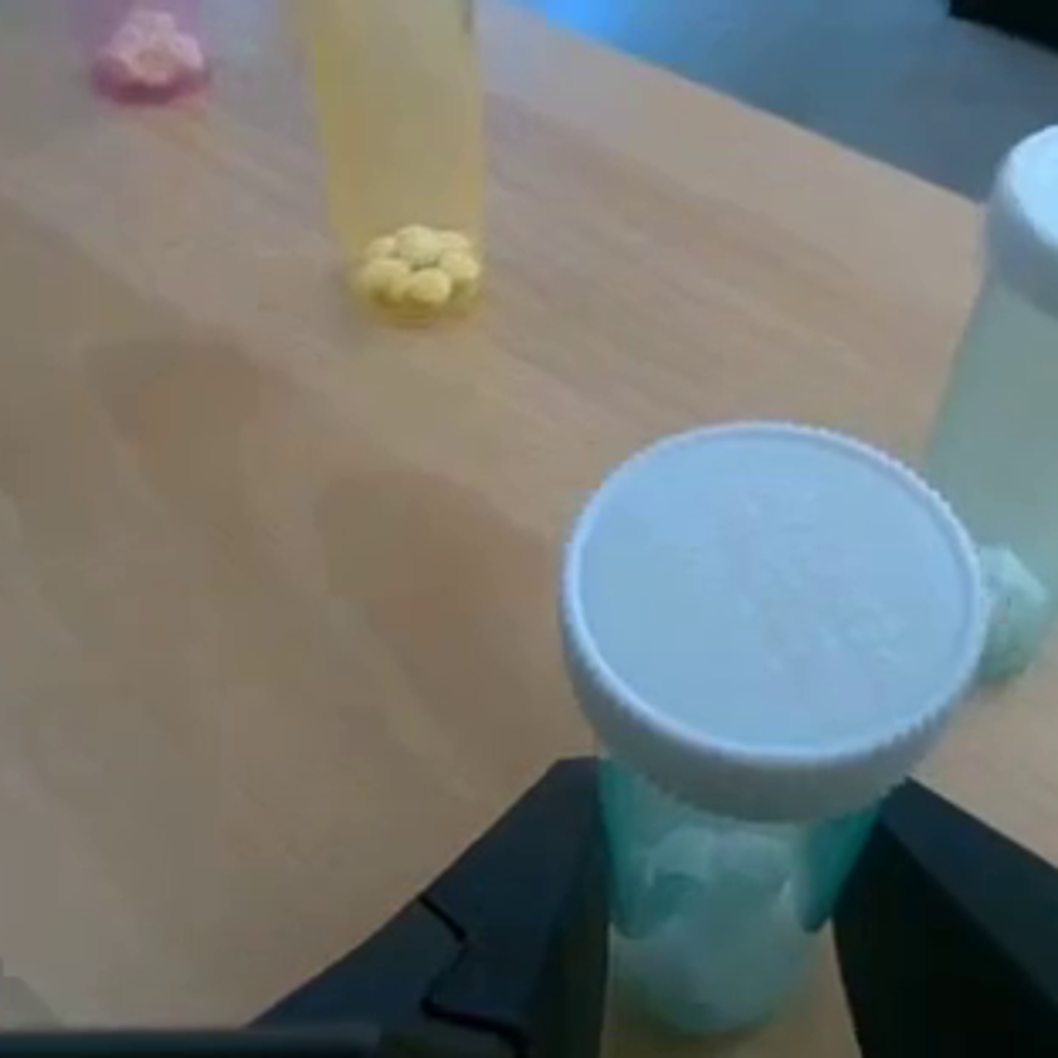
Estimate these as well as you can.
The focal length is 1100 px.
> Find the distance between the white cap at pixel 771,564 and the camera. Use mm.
The white cap at pixel 771,564 sits about 69 millimetres away.
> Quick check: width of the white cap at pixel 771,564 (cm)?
That'd be about 2.6 centimetres.
